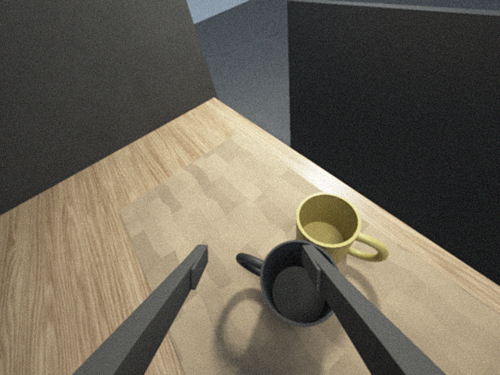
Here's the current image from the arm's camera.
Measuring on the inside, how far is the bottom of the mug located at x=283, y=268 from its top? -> 8.6 cm
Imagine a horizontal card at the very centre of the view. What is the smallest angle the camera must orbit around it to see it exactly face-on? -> 38 degrees
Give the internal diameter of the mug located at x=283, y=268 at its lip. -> 7.0 cm
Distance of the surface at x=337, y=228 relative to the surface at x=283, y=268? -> 9.8 cm
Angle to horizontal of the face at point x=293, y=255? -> 88 degrees
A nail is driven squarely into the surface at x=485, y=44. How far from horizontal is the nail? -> 0 degrees
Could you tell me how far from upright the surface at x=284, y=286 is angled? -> 90 degrees
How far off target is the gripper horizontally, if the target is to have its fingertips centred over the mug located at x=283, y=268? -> 3.5 cm
